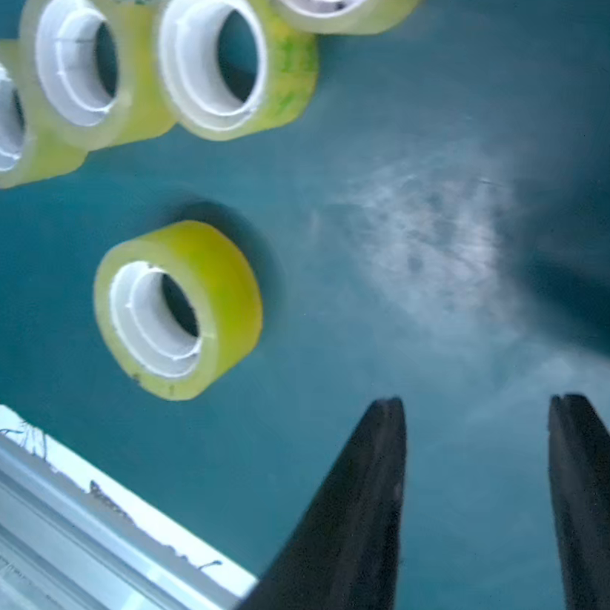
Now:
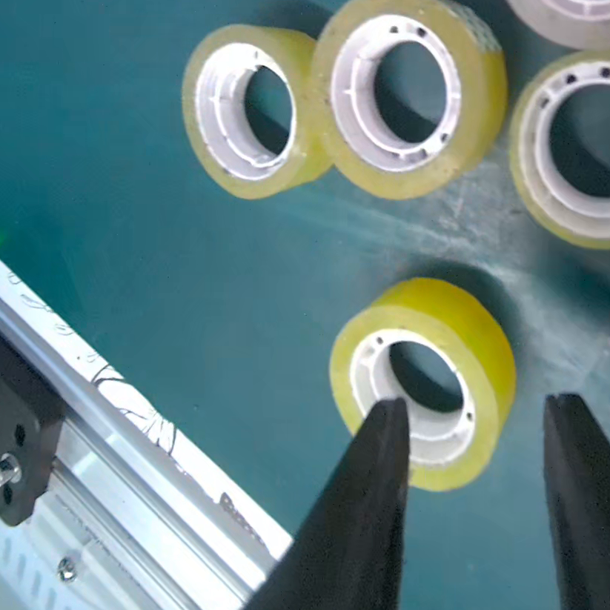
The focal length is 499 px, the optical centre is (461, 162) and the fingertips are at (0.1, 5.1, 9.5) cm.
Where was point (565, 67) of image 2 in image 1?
out of view
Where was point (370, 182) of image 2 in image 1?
[80, 141]
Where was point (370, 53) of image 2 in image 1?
[72, 35]
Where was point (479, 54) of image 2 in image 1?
[129, 8]
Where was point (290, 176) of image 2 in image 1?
[32, 157]
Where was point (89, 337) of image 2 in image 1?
out of view
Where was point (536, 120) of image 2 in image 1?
[172, 47]
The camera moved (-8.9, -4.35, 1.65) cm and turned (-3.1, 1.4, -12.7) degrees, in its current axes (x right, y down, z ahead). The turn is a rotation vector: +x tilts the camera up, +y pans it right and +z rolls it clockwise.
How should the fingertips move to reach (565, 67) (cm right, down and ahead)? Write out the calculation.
Match in image 1: out of view, so can't triangulate
Depth ≈ 11.1 cm
Right of the camera = (x - centre x) * depth / focal length = (565 - 461) * 11.1 / 499 = 2.3 cm
Down from the camera = (y - centre y) * depth / focal length = (67 - 162) * 11.1 / 499 = -2.1 cm
Offset = (right, down, depth) - fingertips = (2.3, -2.1, 11.1) - (0.1, 5.1, 9.5) = (2.2, -7.2, 1.6) cm
Between the fingers? no
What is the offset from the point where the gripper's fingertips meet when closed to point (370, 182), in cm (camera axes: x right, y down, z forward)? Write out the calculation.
Match in image 1: (80, 141)
Lens distortion: small
Without the rotation = (80, 141) rotated by (3.1, -1.4, 12.7) degrees = (75, 26)
Disparity in x = 75 - 370 = -295 px
Pixels from centre = 75 - 461 = -386 px
Depth = (focal length * move right - pixels from centre * move ahead) / disparity = (499 * (-8.9) - (-386) * 1.65) / (-295) = (-4441.1 - (-636.9)) / (-295) = -3804.2 / (-295) = 12.9 cm
Right of the camera = (x - centre x) * depth / focal length = (370 - 461) * 12.9 / 499 = -2.4 cm
Down from the camera = (y - centre y) * depth / focal length = (182 - 162) * 12.9 / 499 = 0.5 cm
Offset = (right, down, depth) - fingertips = (-2.4, 0.5, 12.9) - (0.1, 5.1, 9.5) = (-2.5, -4.6, 3.4) cm
Between the fingers? no
